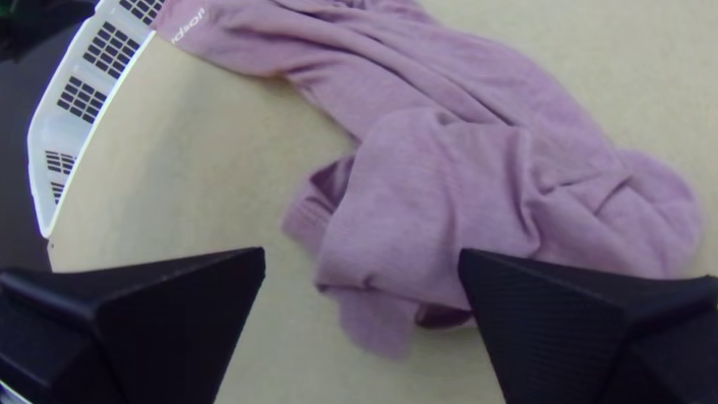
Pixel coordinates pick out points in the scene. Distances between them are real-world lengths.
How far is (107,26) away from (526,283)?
0.864 metres

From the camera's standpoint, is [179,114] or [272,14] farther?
[179,114]

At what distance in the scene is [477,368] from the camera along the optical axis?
159mm

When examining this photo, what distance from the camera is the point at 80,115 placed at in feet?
2.007

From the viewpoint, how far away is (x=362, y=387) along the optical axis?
0.584 feet

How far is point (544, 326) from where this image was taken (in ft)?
0.218

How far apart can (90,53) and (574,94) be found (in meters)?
0.865

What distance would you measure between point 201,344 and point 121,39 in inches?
32.61

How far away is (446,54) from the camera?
0.186 meters

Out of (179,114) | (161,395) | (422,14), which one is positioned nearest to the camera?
(161,395)

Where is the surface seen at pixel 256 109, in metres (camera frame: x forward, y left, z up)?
(0.246, 0.076, 0.068)

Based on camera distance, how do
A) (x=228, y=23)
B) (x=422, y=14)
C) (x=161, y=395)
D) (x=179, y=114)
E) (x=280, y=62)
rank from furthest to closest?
1. (x=179, y=114)
2. (x=228, y=23)
3. (x=280, y=62)
4. (x=422, y=14)
5. (x=161, y=395)

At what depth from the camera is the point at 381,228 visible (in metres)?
0.134

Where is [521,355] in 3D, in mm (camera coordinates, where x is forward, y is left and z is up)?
(75, -40, -40)

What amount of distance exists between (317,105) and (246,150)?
2.49 inches

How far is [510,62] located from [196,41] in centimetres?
29.4

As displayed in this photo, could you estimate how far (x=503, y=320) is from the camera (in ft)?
0.278

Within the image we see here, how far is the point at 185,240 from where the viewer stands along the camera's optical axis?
24.7cm

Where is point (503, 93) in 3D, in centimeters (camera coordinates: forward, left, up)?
(16.5, -7.6, 5.6)

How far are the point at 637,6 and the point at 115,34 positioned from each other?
35.04 inches

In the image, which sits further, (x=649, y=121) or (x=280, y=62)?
(x=280, y=62)

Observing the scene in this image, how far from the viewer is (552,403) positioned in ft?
0.198

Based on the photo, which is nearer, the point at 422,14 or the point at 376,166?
the point at 376,166
